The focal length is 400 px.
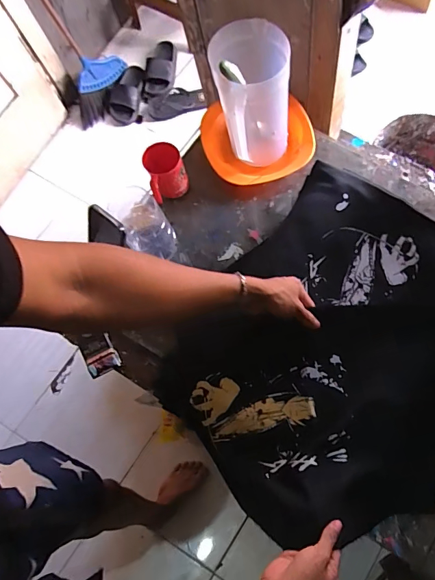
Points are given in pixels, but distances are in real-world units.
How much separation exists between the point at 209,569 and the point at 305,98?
133.1 centimetres

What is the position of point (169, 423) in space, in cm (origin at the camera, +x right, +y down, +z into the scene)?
(-12.9, 39.8, 116.9)

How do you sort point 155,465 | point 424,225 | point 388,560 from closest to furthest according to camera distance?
point 424,225 < point 388,560 < point 155,465

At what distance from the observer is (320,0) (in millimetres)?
736

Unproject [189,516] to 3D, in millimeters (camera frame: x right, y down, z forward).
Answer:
(-84, 739, 1245)

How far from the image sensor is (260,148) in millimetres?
878

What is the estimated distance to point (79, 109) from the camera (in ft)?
6.691

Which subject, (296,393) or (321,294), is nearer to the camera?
(296,393)

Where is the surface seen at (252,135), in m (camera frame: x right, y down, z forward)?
(0.083, -0.307, 0.868)

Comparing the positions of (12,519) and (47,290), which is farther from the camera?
(12,519)

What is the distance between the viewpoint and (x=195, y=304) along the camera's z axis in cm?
47.5

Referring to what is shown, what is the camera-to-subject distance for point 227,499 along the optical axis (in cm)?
123.2

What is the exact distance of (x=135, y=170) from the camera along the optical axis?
198.8cm

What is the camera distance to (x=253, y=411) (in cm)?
61.1

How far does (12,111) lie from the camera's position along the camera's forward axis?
1.812m

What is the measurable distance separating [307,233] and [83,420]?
3.788ft

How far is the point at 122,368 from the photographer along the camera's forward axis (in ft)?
2.576

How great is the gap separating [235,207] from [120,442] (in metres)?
0.953

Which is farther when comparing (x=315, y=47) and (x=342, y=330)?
(x=315, y=47)

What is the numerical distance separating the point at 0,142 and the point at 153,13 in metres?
0.939

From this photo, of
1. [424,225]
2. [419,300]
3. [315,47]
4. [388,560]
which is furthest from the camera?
[388,560]

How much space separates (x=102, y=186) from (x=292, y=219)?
1430 mm

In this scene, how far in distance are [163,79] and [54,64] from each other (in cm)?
44.1
